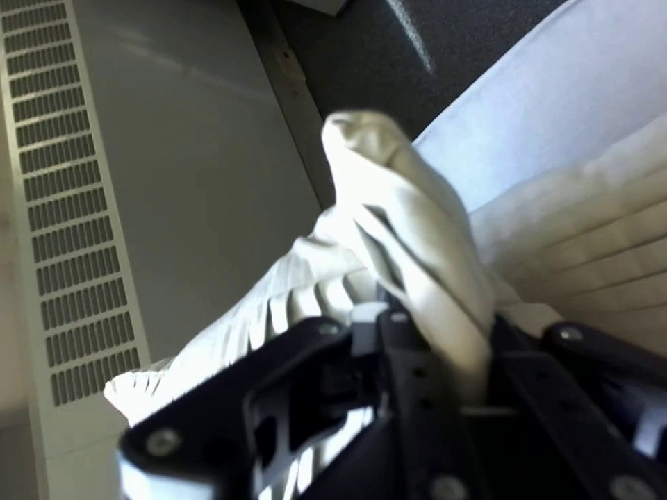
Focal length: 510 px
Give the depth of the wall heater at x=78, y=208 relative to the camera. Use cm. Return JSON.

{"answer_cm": 81}

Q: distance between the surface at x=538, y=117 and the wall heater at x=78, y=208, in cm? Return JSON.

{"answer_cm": 70}

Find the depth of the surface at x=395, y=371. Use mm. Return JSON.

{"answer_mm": 98}

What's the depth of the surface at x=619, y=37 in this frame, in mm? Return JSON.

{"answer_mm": 348}

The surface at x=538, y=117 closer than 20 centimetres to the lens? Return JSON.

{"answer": false}

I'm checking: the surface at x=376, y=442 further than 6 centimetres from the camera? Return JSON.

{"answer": true}

